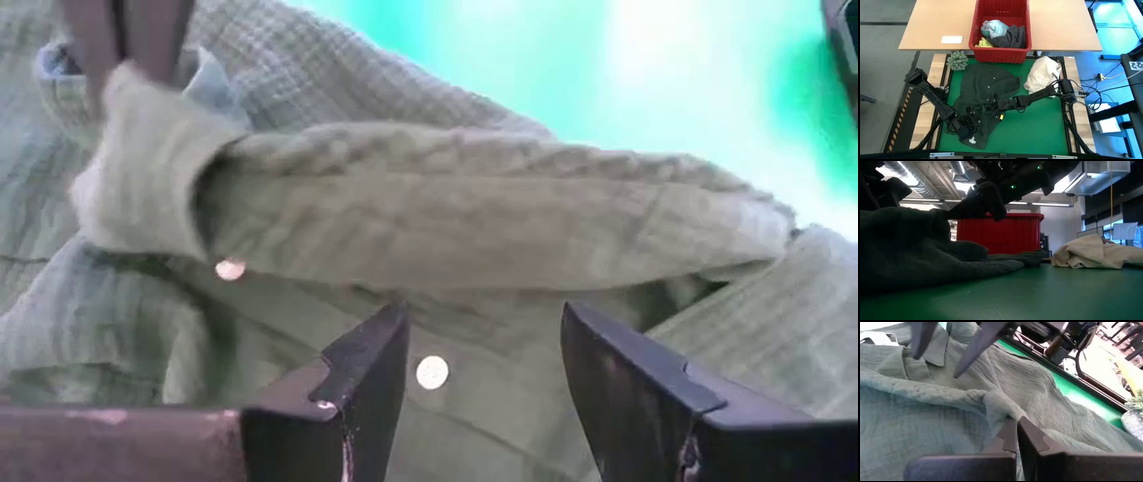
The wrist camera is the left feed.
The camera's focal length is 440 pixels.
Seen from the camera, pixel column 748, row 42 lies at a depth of 22.3 cm.
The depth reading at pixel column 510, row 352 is 16.0 cm.
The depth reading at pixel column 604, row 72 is 21.9 cm.
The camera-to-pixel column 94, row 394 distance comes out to 14.4 cm.
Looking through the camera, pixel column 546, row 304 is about 16.3 cm away.
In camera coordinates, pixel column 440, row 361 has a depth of 16.2 cm.
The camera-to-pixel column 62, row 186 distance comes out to 18.9 cm.
